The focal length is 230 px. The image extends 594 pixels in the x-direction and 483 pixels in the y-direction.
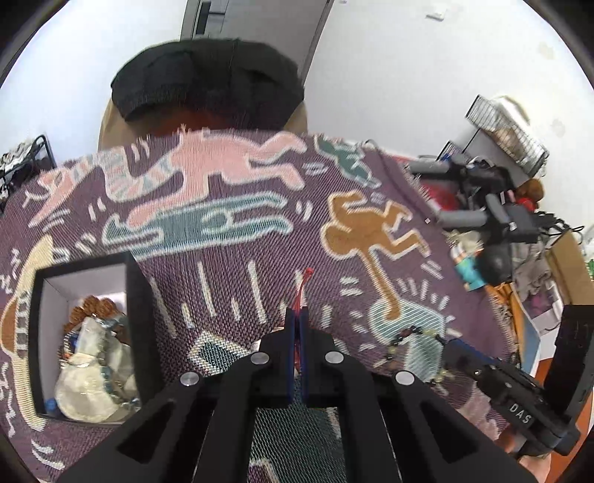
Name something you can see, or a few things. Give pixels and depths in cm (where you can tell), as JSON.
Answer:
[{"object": "black open box", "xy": [136, 320], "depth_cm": 11.3}, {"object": "red cord bracelet", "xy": [297, 301]}, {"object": "black garment", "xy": [208, 78], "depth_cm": 36.6}]

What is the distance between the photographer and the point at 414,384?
0.201 feet

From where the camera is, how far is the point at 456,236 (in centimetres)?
32.9

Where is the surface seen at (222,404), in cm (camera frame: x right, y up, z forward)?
(-2.2, -4.5, 5.5)

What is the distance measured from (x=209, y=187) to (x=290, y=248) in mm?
129

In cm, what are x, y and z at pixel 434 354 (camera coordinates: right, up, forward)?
(15.6, -11.4, 20.7)

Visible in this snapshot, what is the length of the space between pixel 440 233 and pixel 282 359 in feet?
1.235

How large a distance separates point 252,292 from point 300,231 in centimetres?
9.3

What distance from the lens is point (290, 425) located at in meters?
0.141

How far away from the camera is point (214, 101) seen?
0.402 m

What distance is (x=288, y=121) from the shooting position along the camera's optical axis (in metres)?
0.480

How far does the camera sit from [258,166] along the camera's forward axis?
1.014ft

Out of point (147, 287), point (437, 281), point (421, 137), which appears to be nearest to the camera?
point (147, 287)

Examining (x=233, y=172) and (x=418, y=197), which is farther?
(x=418, y=197)

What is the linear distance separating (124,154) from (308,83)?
1.522 metres

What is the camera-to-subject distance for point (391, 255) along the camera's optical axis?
0.275 m

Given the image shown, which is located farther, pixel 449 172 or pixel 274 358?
pixel 449 172

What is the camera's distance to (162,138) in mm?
265
